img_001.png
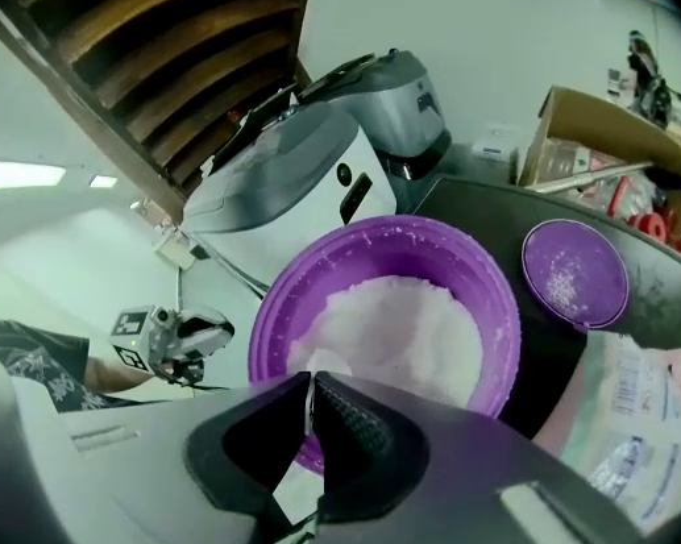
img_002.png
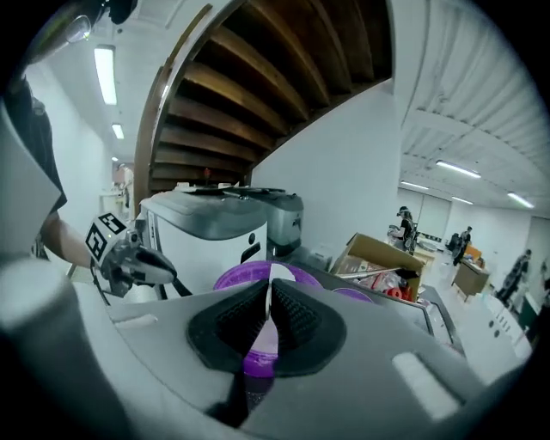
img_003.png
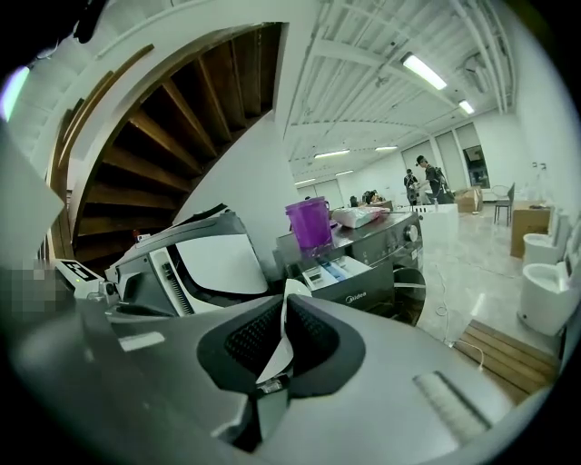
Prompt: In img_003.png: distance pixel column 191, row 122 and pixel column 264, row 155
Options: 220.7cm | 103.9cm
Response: 103.9cm

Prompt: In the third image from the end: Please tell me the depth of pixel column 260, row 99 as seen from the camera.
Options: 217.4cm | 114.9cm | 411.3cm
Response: 114.9cm

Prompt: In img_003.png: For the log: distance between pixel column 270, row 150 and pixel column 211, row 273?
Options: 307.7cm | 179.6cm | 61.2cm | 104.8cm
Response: 179.6cm

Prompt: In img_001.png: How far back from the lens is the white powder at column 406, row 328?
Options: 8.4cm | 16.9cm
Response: 16.9cm

